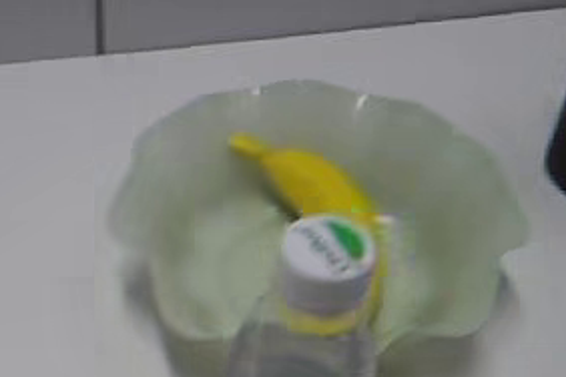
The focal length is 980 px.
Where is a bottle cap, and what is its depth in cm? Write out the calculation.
Pixel: (328, 251)
Opposite edges: (282, 261), (372, 270)
Size in pixels = √((372 - 282)² + (270 - 261)²) = 90 px
Actual size ≈ 2.8 cm
Depth = focal length × actual size / size in pixels = 980 × 2.8 / 90 = 30.5 cm
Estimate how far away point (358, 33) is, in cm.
72.8
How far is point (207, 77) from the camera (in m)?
0.682
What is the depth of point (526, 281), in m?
0.549
